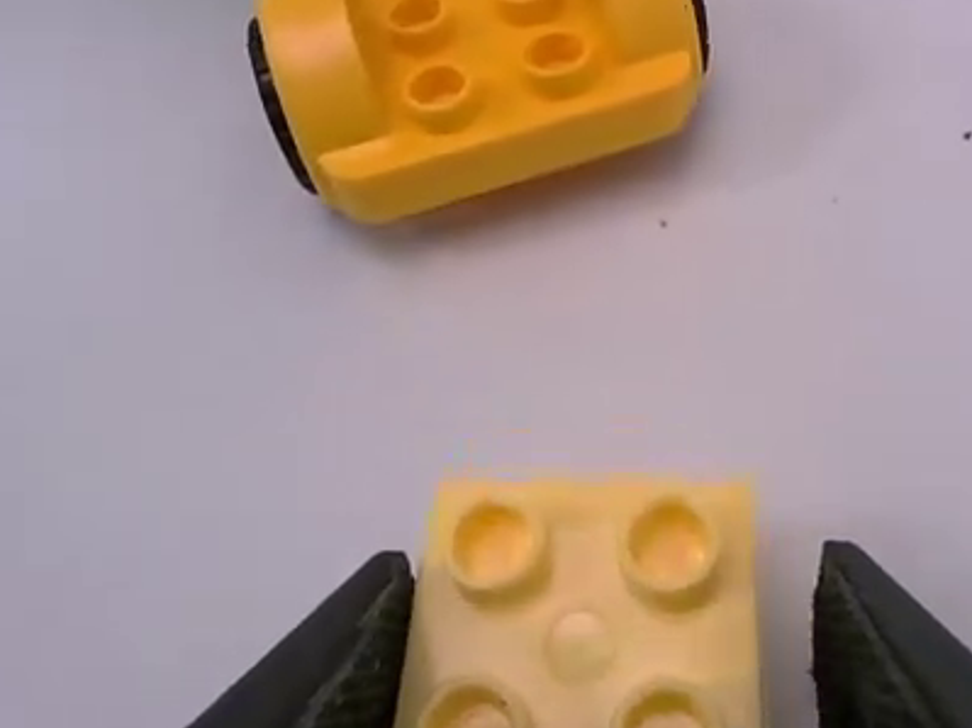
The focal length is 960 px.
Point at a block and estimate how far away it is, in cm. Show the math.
Location: (585, 639)
Endpoints: (408, 650), (758, 650)
Apparent span = 758 - 408 = 350 px
Real span ≈ 3.1 cm
Distance = focal length * real span / apparent span = 960 * 3.1 / 350 = 8.5 cm
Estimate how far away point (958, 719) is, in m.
0.06
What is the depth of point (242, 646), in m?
0.11
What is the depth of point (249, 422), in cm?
12.3
